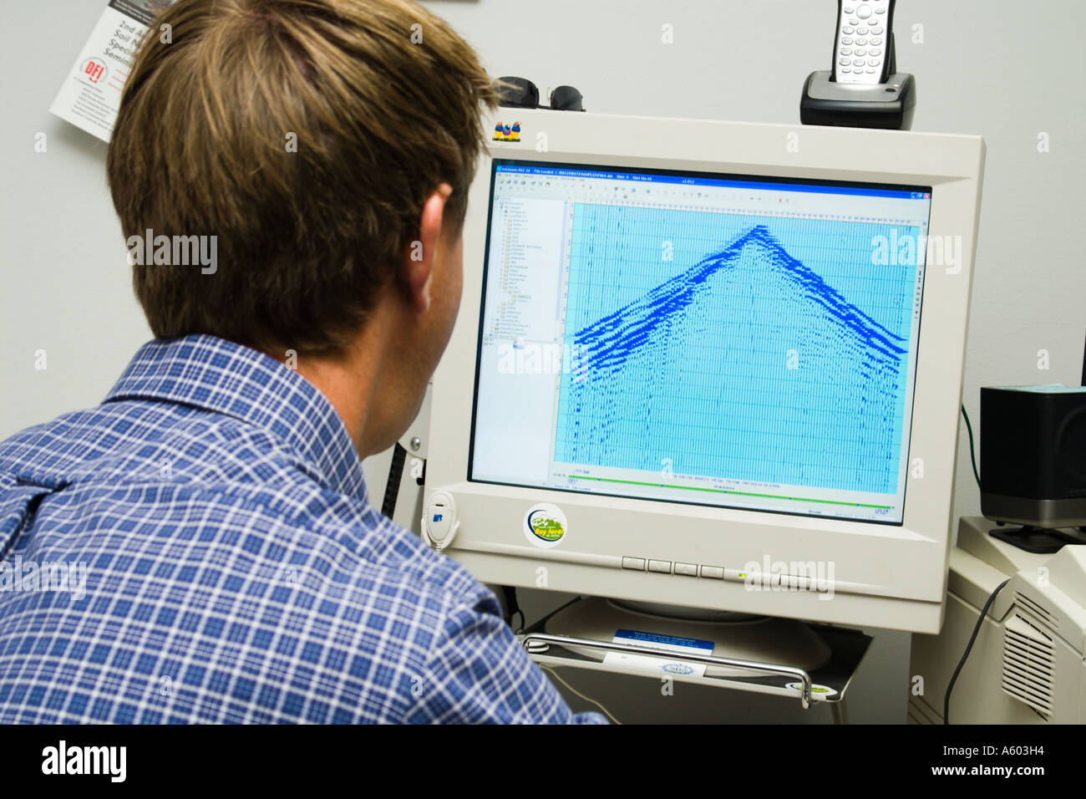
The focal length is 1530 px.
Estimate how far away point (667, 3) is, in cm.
155.2
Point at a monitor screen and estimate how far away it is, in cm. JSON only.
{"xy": [699, 338], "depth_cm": 128.2}
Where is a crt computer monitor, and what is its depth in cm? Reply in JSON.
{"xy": [710, 365], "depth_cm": 127.9}
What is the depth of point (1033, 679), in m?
1.169
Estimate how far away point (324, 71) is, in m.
0.930
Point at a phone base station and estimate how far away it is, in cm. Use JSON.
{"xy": [859, 102], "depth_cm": 131.0}
